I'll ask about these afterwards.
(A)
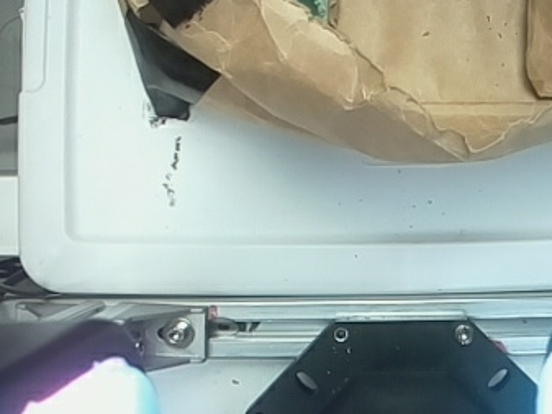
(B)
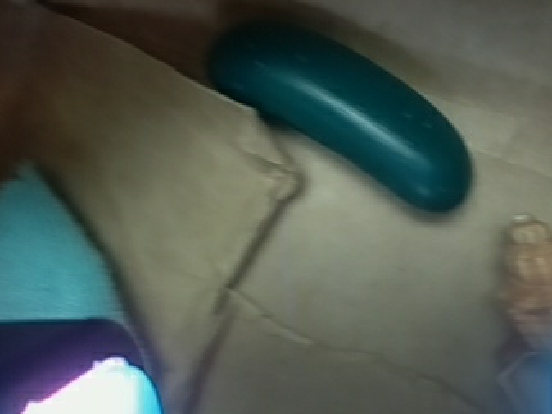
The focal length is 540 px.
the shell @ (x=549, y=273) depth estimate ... 10.8 cm
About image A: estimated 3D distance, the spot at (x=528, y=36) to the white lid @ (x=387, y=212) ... 11.9 cm
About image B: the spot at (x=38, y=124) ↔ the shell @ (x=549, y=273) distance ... 14.4 cm
